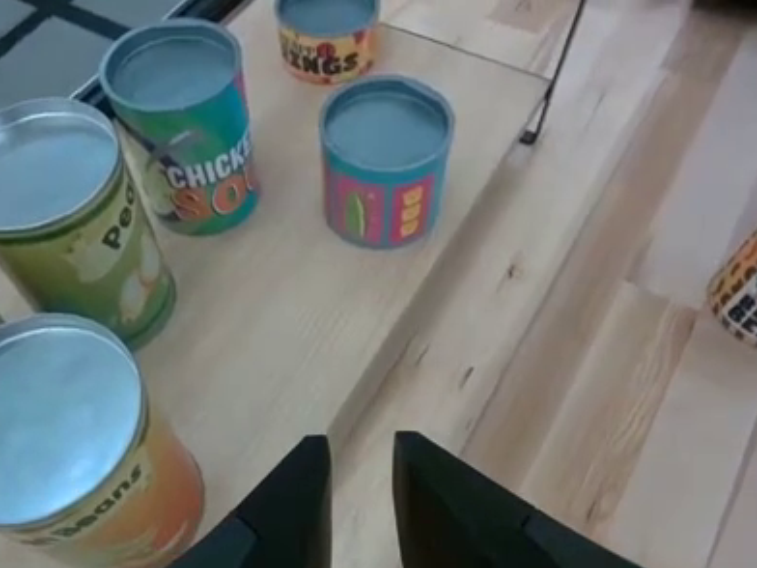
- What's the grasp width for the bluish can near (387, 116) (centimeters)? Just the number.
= 5.6
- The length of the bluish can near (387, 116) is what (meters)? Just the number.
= 0.084
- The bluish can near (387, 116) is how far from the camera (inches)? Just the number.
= 12.0
